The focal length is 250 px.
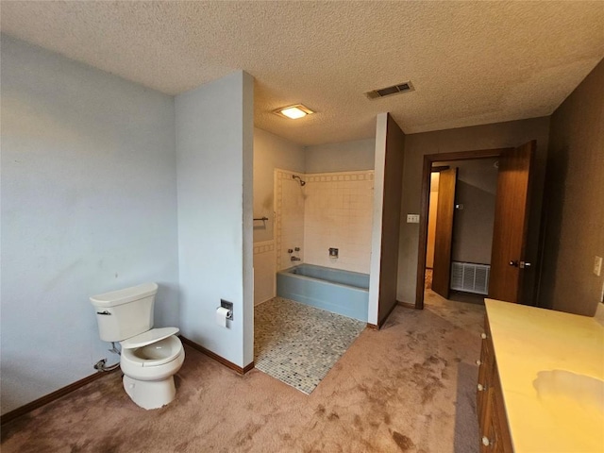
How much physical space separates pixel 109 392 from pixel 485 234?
5.01 m

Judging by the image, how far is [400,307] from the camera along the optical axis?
11.7 feet

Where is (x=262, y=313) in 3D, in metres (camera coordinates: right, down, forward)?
(-0.50, 1.12, 3.28)

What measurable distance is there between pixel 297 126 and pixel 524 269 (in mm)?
2909

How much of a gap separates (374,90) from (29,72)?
7.90 ft

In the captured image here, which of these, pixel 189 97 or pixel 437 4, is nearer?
pixel 437 4

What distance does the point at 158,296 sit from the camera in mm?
2383

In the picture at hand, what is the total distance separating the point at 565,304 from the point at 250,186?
2681 millimetres

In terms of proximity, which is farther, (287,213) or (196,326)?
(287,213)

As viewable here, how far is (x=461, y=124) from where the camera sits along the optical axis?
2.98 metres

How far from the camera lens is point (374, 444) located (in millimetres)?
1499

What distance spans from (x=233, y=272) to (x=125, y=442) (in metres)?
1.16

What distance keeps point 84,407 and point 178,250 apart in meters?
1.28

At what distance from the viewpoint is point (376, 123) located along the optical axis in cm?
300

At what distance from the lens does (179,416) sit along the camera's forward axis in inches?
65.9

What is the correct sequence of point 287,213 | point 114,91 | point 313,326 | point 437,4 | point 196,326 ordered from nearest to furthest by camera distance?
1. point 437,4
2. point 114,91
3. point 196,326
4. point 313,326
5. point 287,213

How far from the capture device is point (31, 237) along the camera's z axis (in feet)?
5.47

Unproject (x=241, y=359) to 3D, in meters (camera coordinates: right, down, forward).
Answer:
(-0.50, 1.09, 2.10)

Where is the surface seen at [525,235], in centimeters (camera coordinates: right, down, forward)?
(212, 9, 242)

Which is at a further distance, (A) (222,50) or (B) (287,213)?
(B) (287,213)

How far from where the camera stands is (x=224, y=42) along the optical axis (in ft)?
5.16

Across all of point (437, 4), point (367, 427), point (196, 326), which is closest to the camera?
point (437, 4)

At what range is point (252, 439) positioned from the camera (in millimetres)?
1519
